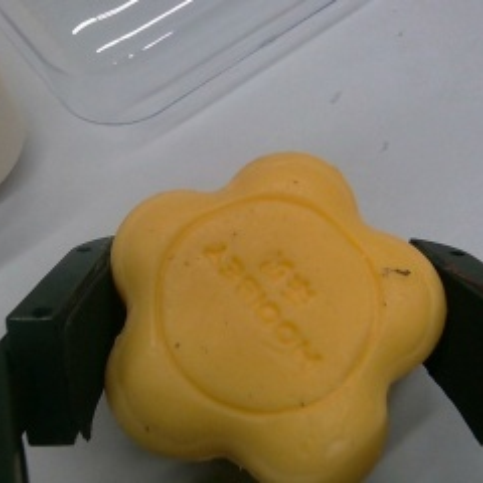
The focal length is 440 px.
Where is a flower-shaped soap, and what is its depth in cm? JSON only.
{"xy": [284, 300], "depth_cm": 6.5}
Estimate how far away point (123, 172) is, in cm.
12.6
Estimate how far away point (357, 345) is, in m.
0.06
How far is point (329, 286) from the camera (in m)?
0.07
